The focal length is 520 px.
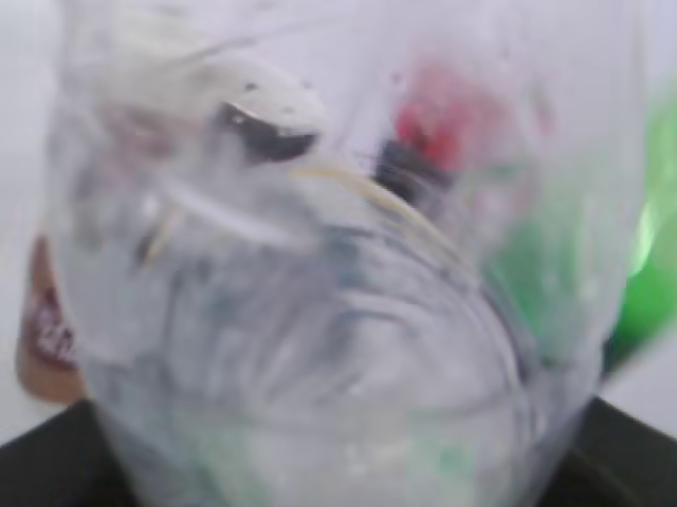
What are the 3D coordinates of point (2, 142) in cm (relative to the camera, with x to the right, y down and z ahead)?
(-18.9, -5.2, 29.2)

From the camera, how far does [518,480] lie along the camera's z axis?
0.073 metres

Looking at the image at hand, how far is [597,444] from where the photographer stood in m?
0.066

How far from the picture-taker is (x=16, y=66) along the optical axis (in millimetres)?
333

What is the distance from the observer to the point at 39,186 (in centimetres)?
28.0

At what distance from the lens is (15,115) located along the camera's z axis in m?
0.306

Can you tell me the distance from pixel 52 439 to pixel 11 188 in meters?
0.250

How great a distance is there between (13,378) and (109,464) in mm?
185

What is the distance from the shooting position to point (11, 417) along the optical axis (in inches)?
7.95

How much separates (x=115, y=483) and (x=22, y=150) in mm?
285

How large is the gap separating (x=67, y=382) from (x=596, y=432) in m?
0.187

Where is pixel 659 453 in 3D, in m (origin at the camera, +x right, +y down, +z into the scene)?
(0.039, 0.027, 0.063)

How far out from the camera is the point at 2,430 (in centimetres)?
19.7

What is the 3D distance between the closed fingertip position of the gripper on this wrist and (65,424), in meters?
0.060

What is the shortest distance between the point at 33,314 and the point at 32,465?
143mm

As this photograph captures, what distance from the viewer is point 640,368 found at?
0.320m

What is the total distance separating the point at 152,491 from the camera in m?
0.075

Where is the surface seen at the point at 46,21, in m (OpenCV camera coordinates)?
(-0.200, -0.144, 0.354)

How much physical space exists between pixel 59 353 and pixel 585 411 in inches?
6.95
